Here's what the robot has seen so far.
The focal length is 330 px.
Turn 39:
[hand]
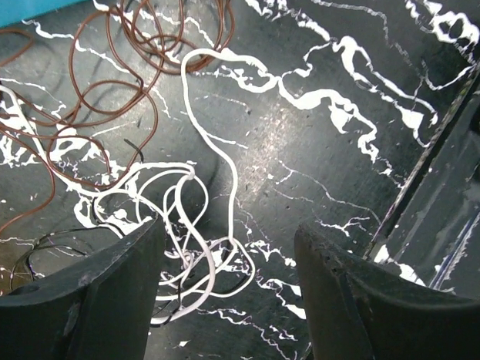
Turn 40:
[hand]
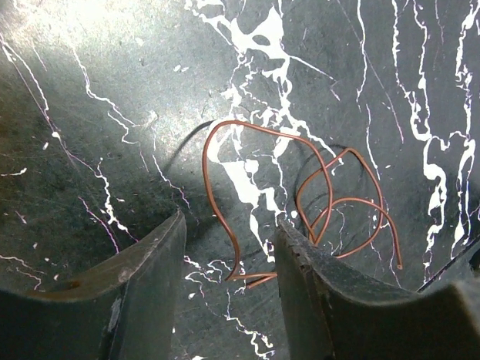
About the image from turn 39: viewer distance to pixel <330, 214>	26.5 cm
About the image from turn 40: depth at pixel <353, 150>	20.2 cm
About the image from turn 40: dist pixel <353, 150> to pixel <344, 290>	14.6 cm
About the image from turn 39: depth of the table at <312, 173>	25.7 cm
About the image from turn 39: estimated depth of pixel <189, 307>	25.0 cm
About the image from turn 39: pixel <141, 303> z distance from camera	10.5 cm
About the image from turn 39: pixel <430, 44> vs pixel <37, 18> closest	pixel <37, 18>
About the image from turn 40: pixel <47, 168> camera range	12.4 cm
